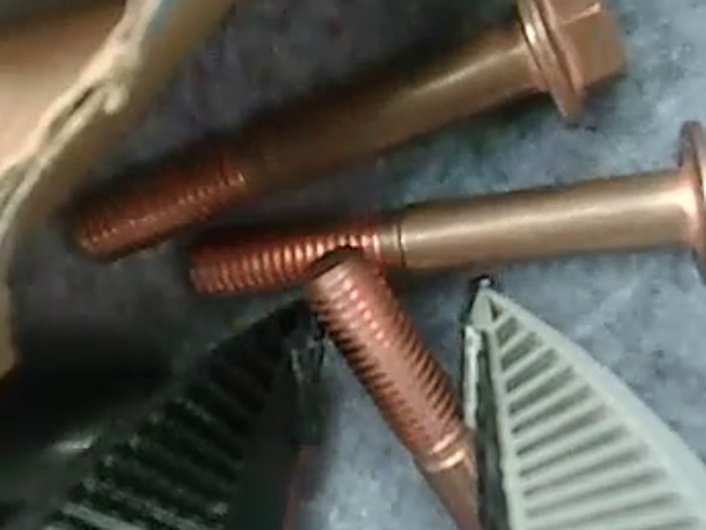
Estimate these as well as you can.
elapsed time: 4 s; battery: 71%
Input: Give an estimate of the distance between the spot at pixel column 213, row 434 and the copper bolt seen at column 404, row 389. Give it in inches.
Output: 1.2 inches
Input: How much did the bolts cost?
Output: Can't tell from a photo.
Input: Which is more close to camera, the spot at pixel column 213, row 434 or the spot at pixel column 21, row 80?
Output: the spot at pixel column 213, row 434
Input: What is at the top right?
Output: A bolt's flanged hex head.
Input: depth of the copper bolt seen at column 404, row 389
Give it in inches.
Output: 4.9 inches
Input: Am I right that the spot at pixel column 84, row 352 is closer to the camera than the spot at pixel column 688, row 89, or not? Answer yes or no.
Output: no
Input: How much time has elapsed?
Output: The elapsed time is 4 seconds.
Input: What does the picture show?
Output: Three copper-coloured bolts lie on a mottled blue-grey surface, with two ribbed gripper fingers reaching in from below and a brownish object at the upper left.
